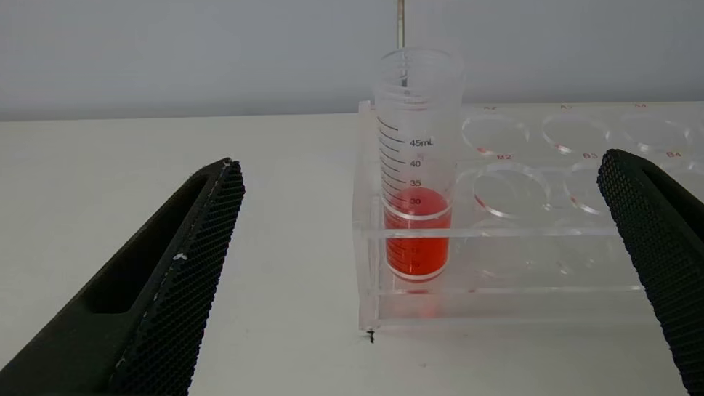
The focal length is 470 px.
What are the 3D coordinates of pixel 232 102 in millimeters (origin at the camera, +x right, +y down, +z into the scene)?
(-88, -71, 357)

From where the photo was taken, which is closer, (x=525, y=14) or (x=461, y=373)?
(x=461, y=373)

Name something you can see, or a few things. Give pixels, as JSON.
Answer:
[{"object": "clear graduated red-pigment test tube", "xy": [417, 212]}]

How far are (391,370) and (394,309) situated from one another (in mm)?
30

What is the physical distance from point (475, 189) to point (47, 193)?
26.5 centimetres

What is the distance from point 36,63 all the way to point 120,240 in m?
0.162

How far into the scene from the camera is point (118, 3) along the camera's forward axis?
0.308m

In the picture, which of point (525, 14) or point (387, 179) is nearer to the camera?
point (387, 179)

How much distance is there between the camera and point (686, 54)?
1.036ft

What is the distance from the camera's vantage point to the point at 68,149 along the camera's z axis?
33.8 centimetres

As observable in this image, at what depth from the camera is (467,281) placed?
23.2 cm

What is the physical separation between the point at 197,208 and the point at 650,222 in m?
0.099

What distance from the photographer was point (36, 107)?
14.46 inches

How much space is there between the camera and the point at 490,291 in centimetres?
22.3

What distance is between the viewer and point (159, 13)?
0.312 m

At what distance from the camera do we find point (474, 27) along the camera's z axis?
0.309 meters

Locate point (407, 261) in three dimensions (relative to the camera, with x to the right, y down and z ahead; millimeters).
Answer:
(24, 27, 197)

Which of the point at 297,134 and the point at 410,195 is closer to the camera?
the point at 410,195
